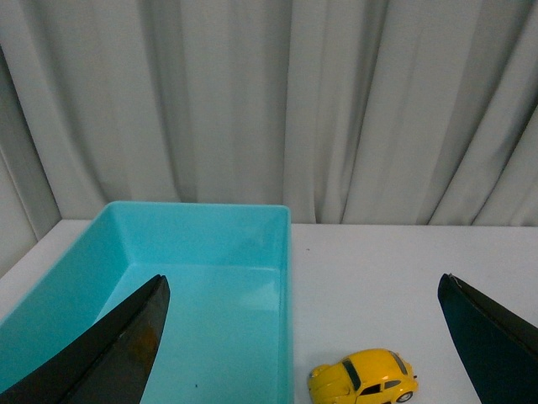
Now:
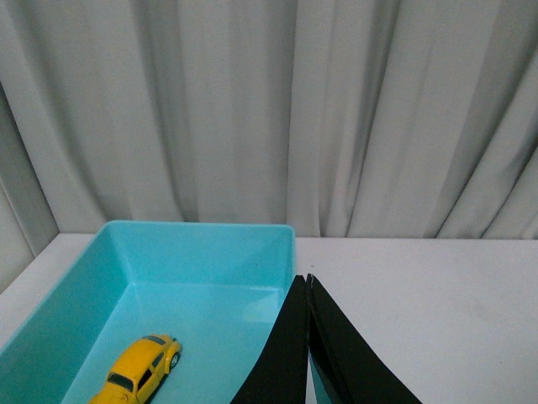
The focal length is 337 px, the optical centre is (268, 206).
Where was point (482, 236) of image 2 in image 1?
[472, 223]
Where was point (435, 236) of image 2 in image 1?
[427, 223]
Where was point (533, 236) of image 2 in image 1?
[521, 223]
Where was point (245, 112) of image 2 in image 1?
[244, 99]
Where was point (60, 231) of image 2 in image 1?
[63, 217]
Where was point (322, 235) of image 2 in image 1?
[317, 221]
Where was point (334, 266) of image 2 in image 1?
[328, 250]
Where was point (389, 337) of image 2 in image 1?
[381, 314]
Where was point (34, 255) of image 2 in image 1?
[37, 239]
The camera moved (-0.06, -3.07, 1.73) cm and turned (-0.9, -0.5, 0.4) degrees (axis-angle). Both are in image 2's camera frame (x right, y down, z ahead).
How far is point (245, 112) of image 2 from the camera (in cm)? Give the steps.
Match in image 1: (244, 99)
Lens distortion: small
With the camera's turn undone = (244, 99) rotated by (0.9, 0.5, -0.4) degrees = (246, 93)
Shift in y = 93 - 112 = -19 px
Pixels from centre = 93 - 206 = -113 px
Depth = (focal length × move down - pixels from centre × move ahead) / shift = (337 × (-3.07) - (-113) × 1.73) / (-19) = (-1034.59 - (-195.49)) / (-19) = -839.1 / (-19) = 44.2 cm
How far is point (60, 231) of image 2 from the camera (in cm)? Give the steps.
Match in image 1: (63, 217)
Lens distortion: small
With the camera's turn undone = (63, 217) rotated by (0.9, 0.5, -0.4) degrees = (67, 213)
Shift in y = 213 - 231 = -18 px
Pixels from centre = 213 - 206 = 7 px
Depth = (focal length × move down - pixels from centre × move ahead) / shift = (337 × (-3.07) - 7 × 1.73) / (-18) = (-1034.59 - 12.11) / (-18) = -1046.7 / (-18) = 58.2 cm
